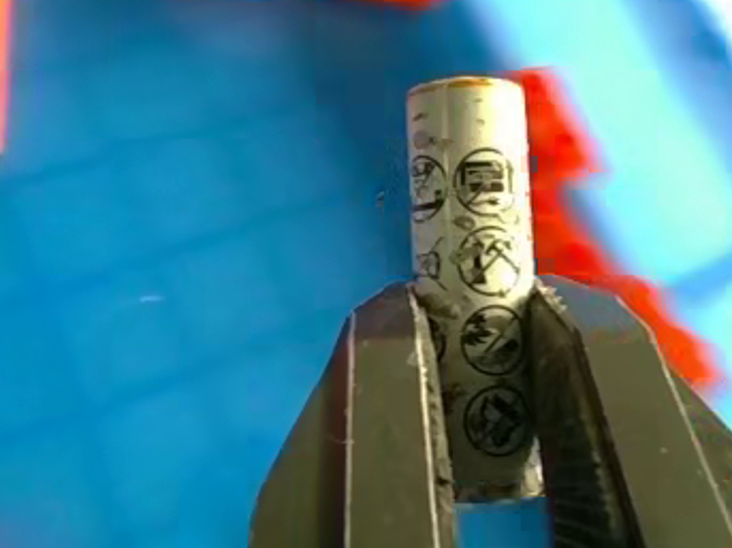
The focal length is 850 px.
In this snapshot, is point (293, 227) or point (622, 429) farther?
point (293, 227)

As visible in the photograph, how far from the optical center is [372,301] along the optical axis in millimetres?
94

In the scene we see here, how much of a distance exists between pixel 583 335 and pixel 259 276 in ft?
0.34

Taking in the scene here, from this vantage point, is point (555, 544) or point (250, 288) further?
point (250, 288)

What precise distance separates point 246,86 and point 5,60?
0.05 metres

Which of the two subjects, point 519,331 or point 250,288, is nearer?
point 519,331

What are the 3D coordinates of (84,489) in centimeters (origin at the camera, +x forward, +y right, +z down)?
(15.7, -5.2, 4.0)

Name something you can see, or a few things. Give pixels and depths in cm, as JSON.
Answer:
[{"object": "battery", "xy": [468, 274], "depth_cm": 9.2}]

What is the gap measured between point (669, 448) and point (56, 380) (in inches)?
5.02

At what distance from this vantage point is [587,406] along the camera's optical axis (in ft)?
0.24

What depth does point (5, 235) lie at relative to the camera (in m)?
0.17

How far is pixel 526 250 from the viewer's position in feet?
0.31

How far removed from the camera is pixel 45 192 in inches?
6.82

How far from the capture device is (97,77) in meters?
0.18

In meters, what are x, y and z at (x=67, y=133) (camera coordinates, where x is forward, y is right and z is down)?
(0.178, -0.063, -0.030)

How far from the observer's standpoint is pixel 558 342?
85 mm

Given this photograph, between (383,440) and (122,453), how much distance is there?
4.17 inches

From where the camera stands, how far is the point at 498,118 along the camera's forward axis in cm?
9.4
